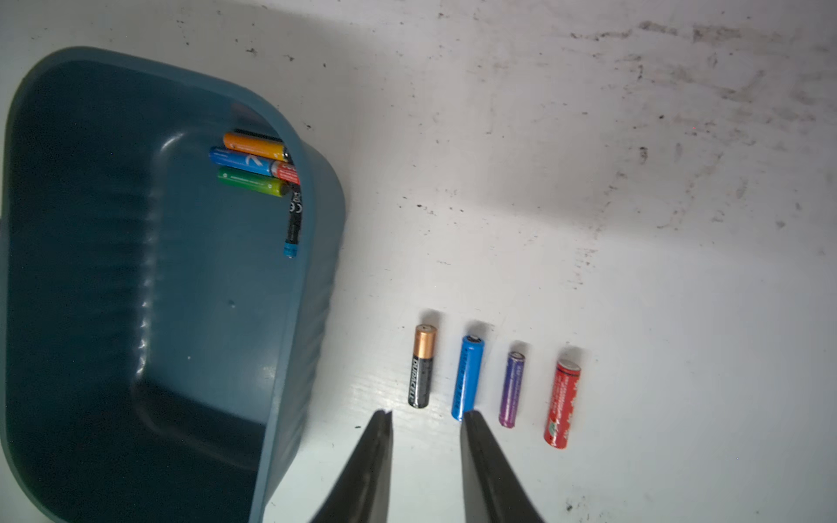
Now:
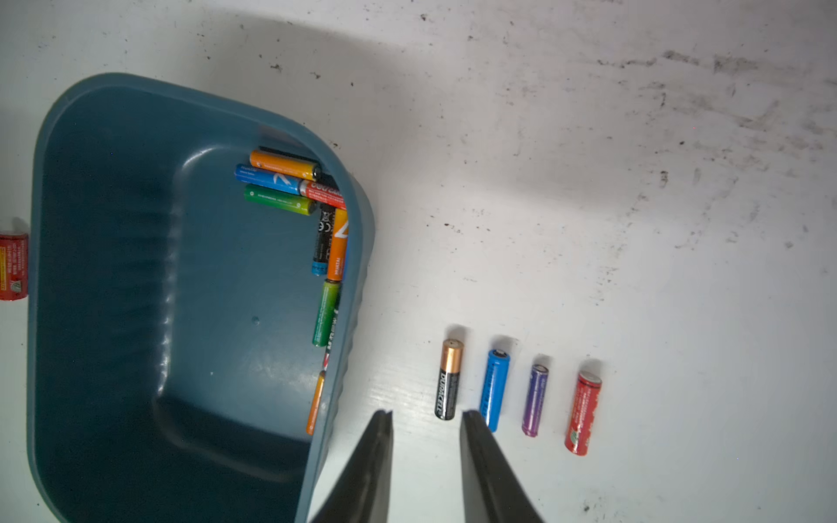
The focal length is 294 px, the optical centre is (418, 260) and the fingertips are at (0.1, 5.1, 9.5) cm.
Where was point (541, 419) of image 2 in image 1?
[518, 410]
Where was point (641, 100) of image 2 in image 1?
[617, 74]
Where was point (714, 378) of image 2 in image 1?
[702, 368]
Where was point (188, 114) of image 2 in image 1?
[161, 91]
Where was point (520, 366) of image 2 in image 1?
[496, 353]
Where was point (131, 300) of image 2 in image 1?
[109, 281]
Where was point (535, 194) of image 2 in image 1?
[509, 173]
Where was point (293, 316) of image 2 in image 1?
[267, 300]
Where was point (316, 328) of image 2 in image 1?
[288, 312]
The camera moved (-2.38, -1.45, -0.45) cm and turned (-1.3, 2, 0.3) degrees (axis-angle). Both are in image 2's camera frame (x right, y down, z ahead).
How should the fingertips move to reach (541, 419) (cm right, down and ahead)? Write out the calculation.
In image 1: (518, 410)
Lens distortion: small
Corrected for the turn = (518, 410) rotated by (1.3, -2, -0.3) degrees = (506, 400)
Disparity in x = 506 - 541 = -35 px
Pixels from centre = 506 - 418 = 88 px
Depth = (focal length · move right - pixels from centre · move ahead) / disparity = (294 · (-2.38) - 88 · (-0.45)) / (-35) = (-699.72 - (-39.6)) / (-35) = -660.12 / (-35) = 18.9 cm
Right of the camera ≈ 7.9 cm
Down from the camera ≈ 9.5 cm
Offset = (right, down, depth) - fingertips = (7.9, 9.5, 18.9) - (0.1, 5.1, 9.5) = (7.8, 4.4, 9.4) cm
Would the fingertips close on that exact spot? no
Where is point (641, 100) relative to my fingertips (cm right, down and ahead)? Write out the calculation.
In image 1: (617, 74)
Lens distortion: small
Corrected for the turn = (617, 74) rotated by (1.3, -2, -0.3) degrees = (604, 68)
Disparity in x = 604 - 641 = -37 px
Pixels from centre = 604 - 418 = 186 px
Depth = (focal length · move right - pixels from centre · move ahead) / disparity = (294 · (-2.38) - 186 · (-0.45)) / (-37) = (-699.72 - (-83.7)) / (-37) = -616.02 / (-37) = 16.6 cm
Right of the camera ≈ 12.7 cm
Down from the camera ≈ -8.5 cm
Offset = (right, down, depth) - fingertips = (12.7, -8.5, 16.6) - (0.1, 5.1, 9.5) = (12.6, -13.6, 7.1) cm
Would the fingertips close on that exact spot? no
